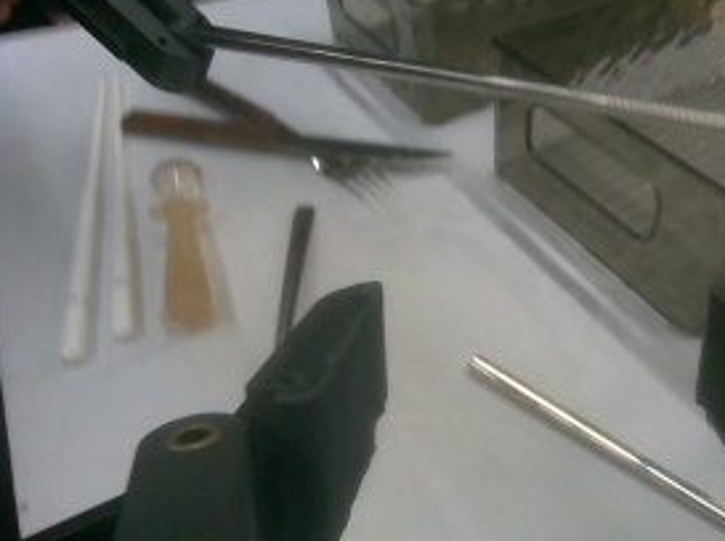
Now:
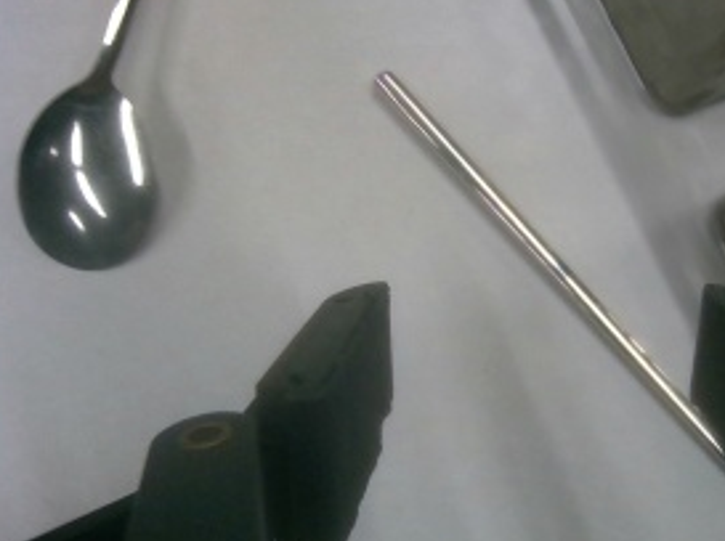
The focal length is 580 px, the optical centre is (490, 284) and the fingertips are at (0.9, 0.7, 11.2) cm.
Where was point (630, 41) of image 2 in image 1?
[645, 293]
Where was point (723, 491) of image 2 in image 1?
out of view
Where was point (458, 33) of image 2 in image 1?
[517, 317]
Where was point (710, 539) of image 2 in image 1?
out of view
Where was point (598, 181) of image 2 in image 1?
[661, 397]
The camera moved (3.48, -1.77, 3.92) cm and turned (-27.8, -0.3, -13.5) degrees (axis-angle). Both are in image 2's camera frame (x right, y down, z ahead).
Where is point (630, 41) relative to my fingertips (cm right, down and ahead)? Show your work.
In image 1: (645, 293)
Lens distortion: small
With the camera's turn undone = (645, 293) rotated by (27.8, 0.3, 13.5) degrees = (693, 36)
Disparity in x = 693 - 630 = 63 px
Pixels from centre = 693 - 490 = 203 px
Depth = (focal length * move right - pixels from centre * move ahead) / disparity = (580 * 3.48 - 203 * 3.92) / 63 = (2018.4 - 795.76) / 63 = 1222.64 / 63 = 19.4 cm
Right of the camera = (x - centre x) * depth / focal length = (630 - 490) * 19.4 / 580 = 4.7 cm
Down from the camera = (y - centre y) * depth / focal length = (41 - 284) * 19.4 / 580 = -8.1 cm
From the fingertips = (right, down, depth) - fingertips = (4.7, -8.1, 19.4) - (0.9, 0.7, 11.2) = (3.8, -8.8, 8.2) cm
Would closing now pinch that exact spot? no
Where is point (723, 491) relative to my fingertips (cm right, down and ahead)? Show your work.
In image 1: out of view, so can't triangulate
Depth by eye: about 16.7 cm
Right of the camera = (x - centre x) * depth / focal length = (723 - 490) * 16.7 / 580 = 6.7 cm
Down from the camera = (y - centre y) * depth / focal length = (491 - 284) * 16.7 / 580 = 6.0 cm
From the fingertips = (right, down, depth) - fingertips = (6.7, 6.0, 16.7) - (0.9, 0.7, 11.2) = (5.8, 5.3, 5.5) cm
Would closing now pinch that exact spot? no
